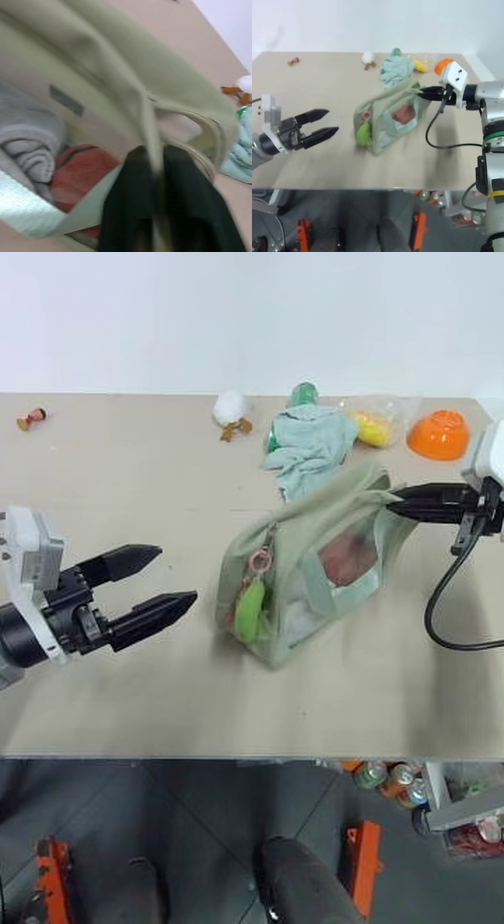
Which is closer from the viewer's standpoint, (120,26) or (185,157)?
(185,157)

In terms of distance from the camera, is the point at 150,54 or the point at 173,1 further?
the point at 173,1

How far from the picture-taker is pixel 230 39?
25.85 inches

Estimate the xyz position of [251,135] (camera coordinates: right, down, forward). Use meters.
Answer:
(0.188, 0.014, 0.326)

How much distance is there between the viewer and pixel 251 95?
19.09 inches

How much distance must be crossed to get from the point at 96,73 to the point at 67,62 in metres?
0.01

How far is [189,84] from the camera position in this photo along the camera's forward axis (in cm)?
11.2

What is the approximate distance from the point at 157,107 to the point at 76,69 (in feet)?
0.14

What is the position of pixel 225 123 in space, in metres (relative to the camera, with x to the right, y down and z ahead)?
(0.051, -0.001, 0.112)

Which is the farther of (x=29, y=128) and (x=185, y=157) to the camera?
(x=29, y=128)

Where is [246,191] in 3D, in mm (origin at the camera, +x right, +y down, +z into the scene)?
(177, 96, 319)

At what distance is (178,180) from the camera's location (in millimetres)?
67

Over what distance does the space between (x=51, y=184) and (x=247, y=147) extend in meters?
0.28

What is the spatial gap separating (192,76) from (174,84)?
1.1 centimetres

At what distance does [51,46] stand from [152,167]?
0.241 feet

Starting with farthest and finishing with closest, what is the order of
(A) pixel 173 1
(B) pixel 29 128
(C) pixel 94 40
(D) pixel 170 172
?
(A) pixel 173 1 → (B) pixel 29 128 → (C) pixel 94 40 → (D) pixel 170 172

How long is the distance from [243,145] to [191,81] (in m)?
0.26

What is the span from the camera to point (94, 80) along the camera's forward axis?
109 millimetres

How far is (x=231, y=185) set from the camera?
0.31 meters

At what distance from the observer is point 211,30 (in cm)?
67.5

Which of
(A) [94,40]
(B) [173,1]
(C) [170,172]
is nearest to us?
(C) [170,172]

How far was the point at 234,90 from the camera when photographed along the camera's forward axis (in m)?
0.48

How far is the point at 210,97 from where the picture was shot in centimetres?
11.5
